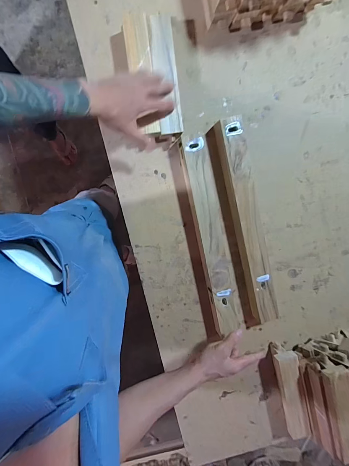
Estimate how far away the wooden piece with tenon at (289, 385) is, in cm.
61.7
